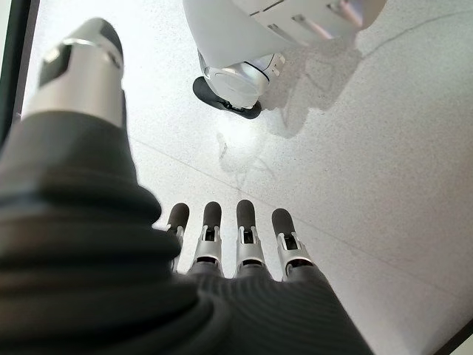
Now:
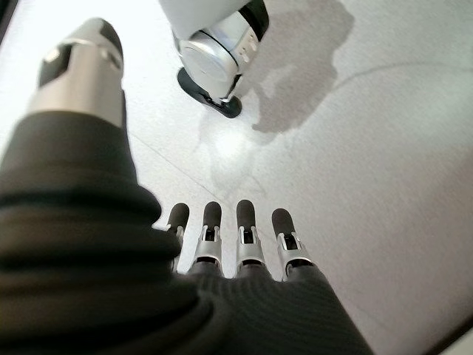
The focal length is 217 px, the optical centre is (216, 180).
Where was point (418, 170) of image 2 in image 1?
[454, 132]
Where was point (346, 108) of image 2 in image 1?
[369, 83]
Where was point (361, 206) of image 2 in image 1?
[399, 179]
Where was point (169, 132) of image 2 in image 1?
[194, 143]
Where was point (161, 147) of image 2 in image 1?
[189, 158]
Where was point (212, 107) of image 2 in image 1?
[231, 112]
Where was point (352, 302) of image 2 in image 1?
[403, 274]
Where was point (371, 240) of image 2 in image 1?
[415, 211]
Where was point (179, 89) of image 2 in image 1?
[197, 101]
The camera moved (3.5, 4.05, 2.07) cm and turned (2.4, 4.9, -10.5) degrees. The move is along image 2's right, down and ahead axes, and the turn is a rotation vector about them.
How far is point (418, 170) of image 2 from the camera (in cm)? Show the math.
In image 1: (454, 132)
Lens distortion: too large to triangulate
Depth by eye ≈ 63.8 cm
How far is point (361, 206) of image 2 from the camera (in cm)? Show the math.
In image 1: (399, 179)
Lens distortion: small
Corrected for the turn = (399, 179) rotated by (-2.4, -4.9, 10.5) degrees = (367, 218)
Shift in y = 218 − 206 = 12 px
Pixels from centre = 218 − 180 = 38 px
Depth = (focal length × move down − pixels from centre × move ahead) / shift = (217 × 4.05 − 38 × 2.07) / 12 = (878.85 − 78.66) / 12 = 800.19 / 12 = 66.7 cm
